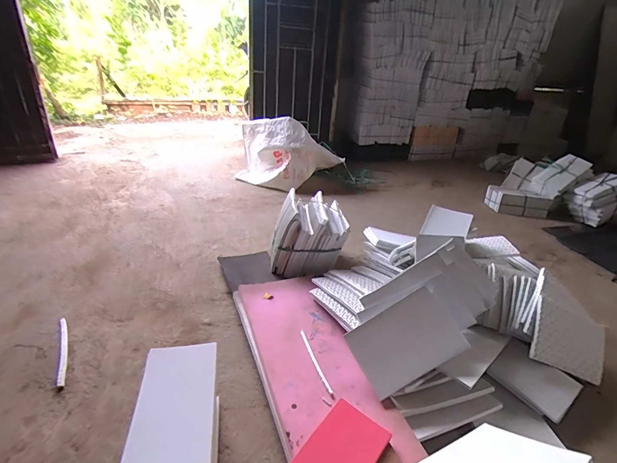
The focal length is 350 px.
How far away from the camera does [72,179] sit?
6.676ft

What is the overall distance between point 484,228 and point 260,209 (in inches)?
45.78

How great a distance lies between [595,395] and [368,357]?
0.634m

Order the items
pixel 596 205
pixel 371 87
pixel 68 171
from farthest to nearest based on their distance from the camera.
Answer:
pixel 371 87
pixel 68 171
pixel 596 205

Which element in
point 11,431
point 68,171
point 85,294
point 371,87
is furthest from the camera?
point 371,87

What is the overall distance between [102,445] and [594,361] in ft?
4.245

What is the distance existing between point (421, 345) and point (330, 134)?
213.4 cm

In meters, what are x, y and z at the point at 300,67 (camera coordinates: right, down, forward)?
(-0.056, -1.178, 2.490)

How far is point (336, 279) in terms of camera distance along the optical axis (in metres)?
1.167

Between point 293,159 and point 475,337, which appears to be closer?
point 475,337

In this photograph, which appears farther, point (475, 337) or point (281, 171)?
point (281, 171)

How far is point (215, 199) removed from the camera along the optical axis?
1.960 metres

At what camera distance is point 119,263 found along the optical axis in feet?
4.335

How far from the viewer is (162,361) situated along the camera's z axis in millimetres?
695

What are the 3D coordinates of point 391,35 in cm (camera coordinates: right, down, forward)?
(59.1, -140.1, 248.3)

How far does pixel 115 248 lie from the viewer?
4.647 ft

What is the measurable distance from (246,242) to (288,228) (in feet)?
1.281

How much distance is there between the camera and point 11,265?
125.3cm

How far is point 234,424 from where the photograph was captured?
815 millimetres

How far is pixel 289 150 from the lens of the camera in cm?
209.7

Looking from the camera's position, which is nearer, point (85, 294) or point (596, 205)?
point (85, 294)

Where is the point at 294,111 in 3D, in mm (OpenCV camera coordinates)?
(-109, -912, 2642)

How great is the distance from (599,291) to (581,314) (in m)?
0.565
